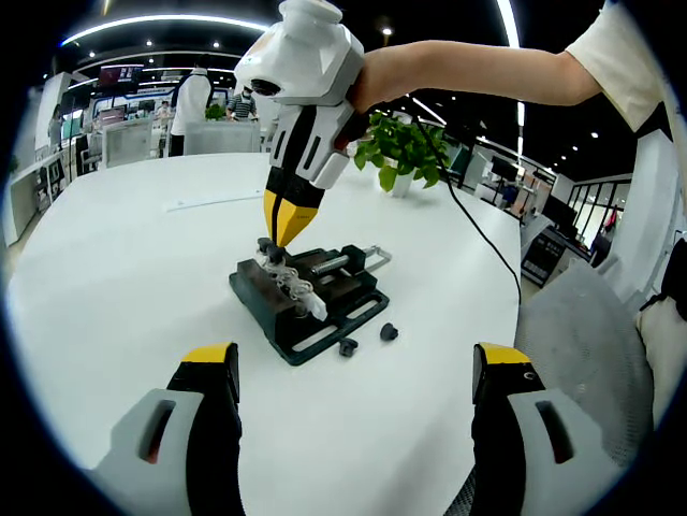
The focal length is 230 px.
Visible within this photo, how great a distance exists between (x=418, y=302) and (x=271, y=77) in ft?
0.988

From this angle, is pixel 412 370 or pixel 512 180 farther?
pixel 512 180

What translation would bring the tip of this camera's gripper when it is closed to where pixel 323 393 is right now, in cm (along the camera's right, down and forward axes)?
(-2.7, 6.0, 4.3)

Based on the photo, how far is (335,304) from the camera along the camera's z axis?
0.772ft

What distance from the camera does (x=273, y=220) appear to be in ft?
0.643

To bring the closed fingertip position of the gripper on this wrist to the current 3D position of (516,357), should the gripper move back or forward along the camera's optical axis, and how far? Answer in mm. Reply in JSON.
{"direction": "back", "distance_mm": 30}

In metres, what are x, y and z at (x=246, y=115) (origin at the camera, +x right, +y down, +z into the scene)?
(-1.808, -2.293, 3.098)

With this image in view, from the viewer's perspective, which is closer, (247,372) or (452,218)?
(247,372)

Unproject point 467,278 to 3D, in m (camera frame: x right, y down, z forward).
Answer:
(0.224, 0.057, 0.397)

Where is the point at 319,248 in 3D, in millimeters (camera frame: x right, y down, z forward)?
(-50, -1, 345)

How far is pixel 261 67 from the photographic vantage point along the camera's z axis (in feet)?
0.306

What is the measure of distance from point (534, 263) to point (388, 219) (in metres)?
2.723

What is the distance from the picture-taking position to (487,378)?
0.078m

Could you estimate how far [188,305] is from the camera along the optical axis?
190 millimetres

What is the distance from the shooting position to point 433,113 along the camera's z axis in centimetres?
449.4

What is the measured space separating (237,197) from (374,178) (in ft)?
2.231

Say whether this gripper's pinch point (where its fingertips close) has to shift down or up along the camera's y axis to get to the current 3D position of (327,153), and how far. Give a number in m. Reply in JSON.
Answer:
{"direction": "up", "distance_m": 0.126}

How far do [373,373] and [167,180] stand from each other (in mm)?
698

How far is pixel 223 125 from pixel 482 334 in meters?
1.443

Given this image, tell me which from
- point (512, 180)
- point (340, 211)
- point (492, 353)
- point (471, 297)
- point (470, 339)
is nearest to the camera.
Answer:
point (492, 353)

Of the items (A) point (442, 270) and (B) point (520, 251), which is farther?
(B) point (520, 251)

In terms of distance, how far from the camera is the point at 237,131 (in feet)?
3.585

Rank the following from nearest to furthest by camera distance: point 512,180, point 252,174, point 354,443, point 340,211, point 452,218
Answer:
point 354,443 → point 340,211 → point 252,174 → point 452,218 → point 512,180

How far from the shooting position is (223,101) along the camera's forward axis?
374.6 centimetres

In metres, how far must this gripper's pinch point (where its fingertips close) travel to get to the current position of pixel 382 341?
0.121

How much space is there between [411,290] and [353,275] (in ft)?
0.326

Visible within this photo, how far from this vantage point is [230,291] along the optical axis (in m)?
0.229
